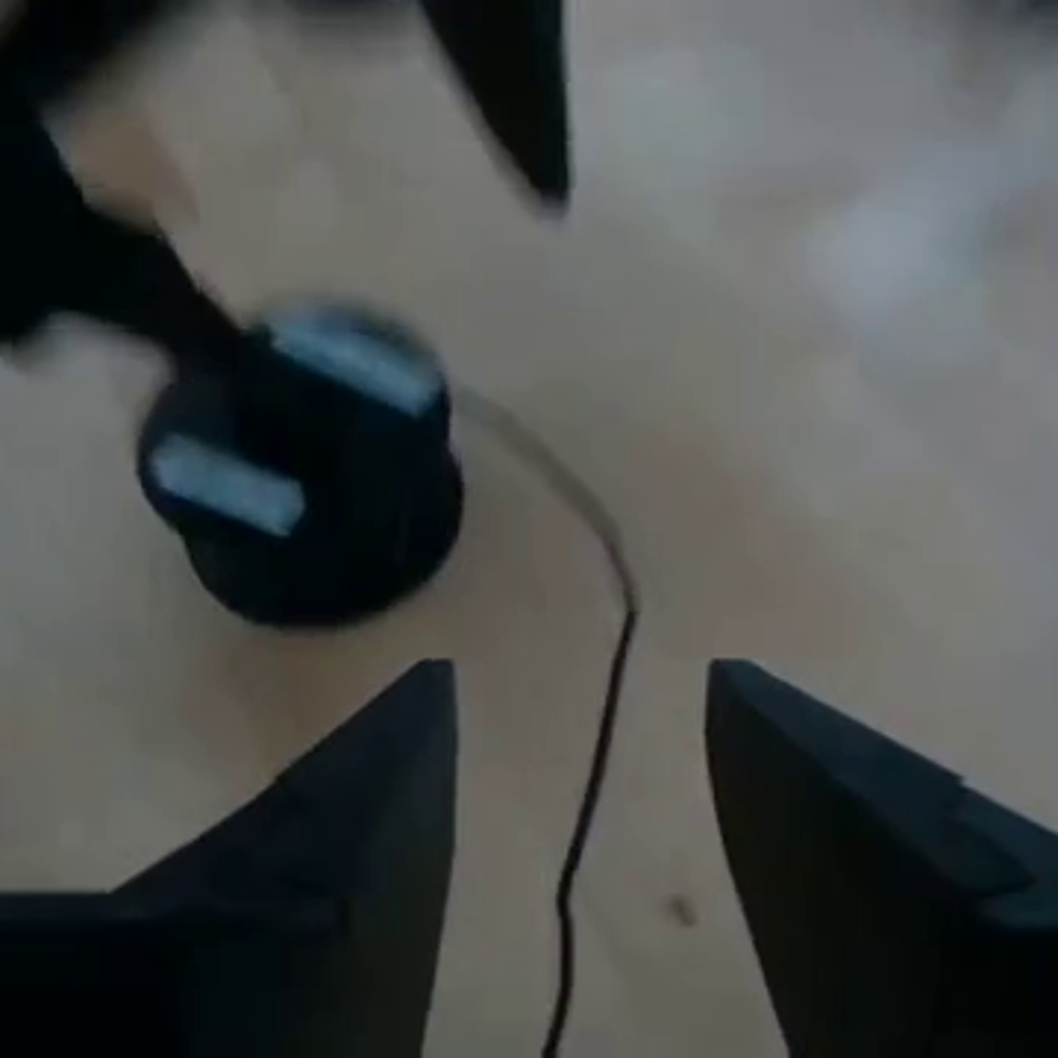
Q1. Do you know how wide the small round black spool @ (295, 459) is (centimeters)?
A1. 6.8 centimetres

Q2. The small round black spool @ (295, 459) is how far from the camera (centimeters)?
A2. 20.0 centimetres

